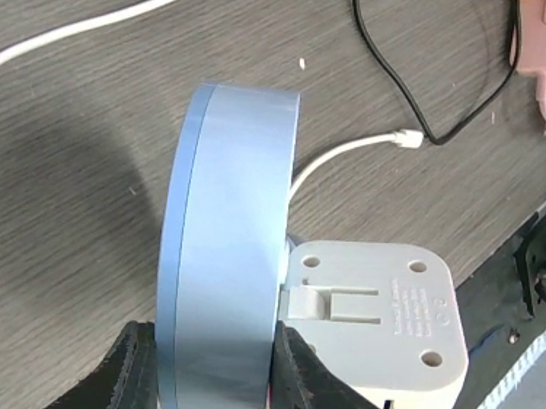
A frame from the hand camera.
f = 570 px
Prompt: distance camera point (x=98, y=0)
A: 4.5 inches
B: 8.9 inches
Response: B

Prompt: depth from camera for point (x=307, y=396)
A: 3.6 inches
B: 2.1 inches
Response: A

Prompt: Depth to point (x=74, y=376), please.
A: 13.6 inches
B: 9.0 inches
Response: B

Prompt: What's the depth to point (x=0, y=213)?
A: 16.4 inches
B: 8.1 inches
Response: B

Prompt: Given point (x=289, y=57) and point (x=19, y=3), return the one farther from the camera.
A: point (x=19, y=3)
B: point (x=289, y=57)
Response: B

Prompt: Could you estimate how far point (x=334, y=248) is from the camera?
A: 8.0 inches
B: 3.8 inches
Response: A

